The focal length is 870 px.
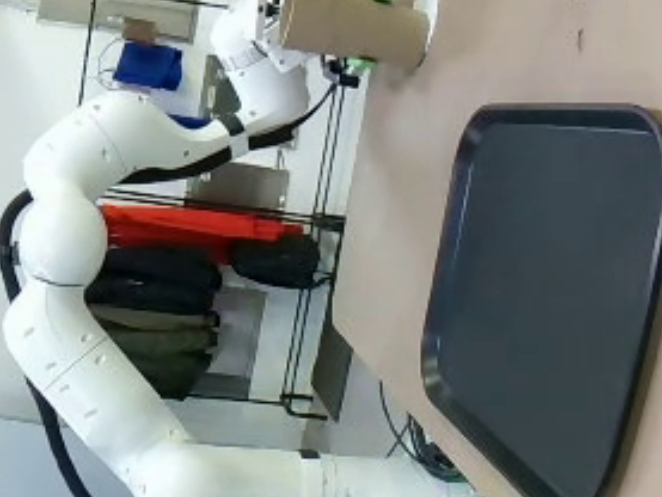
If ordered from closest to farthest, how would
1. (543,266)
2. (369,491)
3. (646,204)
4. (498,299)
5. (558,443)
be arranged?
(646,204), (558,443), (543,266), (498,299), (369,491)

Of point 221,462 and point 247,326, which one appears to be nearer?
point 221,462

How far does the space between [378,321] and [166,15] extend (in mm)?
3577

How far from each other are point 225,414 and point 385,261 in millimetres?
3465

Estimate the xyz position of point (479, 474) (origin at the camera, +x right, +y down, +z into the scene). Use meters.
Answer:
(0.120, 0.176, 0.662)

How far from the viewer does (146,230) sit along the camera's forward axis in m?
4.08

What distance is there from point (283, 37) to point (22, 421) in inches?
148.51

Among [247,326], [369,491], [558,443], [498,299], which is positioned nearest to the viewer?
[558,443]

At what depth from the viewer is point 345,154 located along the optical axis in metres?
4.47

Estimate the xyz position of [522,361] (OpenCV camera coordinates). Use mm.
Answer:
(144, 82, 632)

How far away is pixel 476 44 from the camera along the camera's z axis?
0.81 meters

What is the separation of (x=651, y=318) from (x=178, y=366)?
3.81 meters

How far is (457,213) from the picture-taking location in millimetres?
789

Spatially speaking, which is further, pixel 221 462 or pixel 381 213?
pixel 381 213

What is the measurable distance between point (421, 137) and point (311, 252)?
331.3 centimetres

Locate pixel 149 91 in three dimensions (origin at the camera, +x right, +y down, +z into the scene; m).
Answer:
(-0.878, -0.781, 4.146)

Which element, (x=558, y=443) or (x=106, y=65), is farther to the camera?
(x=106, y=65)

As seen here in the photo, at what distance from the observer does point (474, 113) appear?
0.75m

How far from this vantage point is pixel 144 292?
402.6cm

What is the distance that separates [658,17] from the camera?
0.51m

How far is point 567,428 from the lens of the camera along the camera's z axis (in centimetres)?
55.0

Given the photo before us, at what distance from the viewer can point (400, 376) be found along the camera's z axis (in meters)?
0.90

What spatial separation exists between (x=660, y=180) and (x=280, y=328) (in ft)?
13.40
